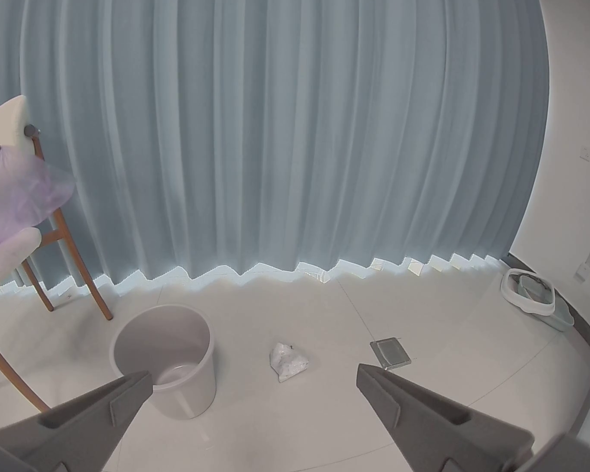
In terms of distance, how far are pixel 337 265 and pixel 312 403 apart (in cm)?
67.6

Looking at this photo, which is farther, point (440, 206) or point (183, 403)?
point (440, 206)

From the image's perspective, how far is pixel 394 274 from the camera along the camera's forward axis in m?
1.05

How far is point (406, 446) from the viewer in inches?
2.22

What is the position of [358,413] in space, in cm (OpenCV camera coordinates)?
(18.1, 44.5, 46.5)

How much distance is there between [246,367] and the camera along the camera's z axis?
0.55 m

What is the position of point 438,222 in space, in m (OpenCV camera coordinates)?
(0.711, -0.083, 1.033)

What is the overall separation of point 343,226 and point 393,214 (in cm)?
25.1

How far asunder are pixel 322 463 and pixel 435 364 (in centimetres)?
48.6

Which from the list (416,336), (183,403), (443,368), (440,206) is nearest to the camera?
(183,403)

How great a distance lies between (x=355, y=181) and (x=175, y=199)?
700 millimetres

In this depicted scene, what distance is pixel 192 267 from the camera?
83.0 cm

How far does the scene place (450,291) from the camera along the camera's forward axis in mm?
972

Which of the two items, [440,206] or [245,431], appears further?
[440,206]

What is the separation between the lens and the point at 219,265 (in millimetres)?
971

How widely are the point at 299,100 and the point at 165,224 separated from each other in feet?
2.18

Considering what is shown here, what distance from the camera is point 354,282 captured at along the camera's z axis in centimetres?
96.5

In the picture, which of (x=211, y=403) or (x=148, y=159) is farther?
(x=148, y=159)

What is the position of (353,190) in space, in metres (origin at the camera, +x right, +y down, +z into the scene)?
(0.240, -0.187, 0.909)

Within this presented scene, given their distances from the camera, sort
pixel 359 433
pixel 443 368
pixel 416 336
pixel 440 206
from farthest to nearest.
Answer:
pixel 440 206, pixel 416 336, pixel 443 368, pixel 359 433

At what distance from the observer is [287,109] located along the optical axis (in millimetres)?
712

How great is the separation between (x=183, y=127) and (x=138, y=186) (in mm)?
259

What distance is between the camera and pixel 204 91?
2.071 ft
